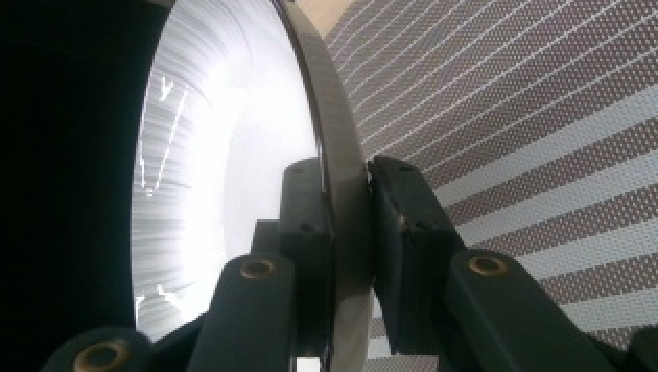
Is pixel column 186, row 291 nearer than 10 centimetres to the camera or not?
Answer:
nope
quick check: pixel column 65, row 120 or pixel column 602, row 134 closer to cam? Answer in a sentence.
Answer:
Of pixel column 65, row 120 and pixel column 602, row 134, the shallower in depth is pixel column 602, row 134.
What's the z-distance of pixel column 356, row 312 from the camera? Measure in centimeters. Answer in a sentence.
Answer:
The distance from the camera to pixel column 356, row 312 is 8.8 centimetres.
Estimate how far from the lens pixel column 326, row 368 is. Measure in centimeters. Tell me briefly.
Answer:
Pixel column 326, row 368 is at a depth of 8.2 centimetres.
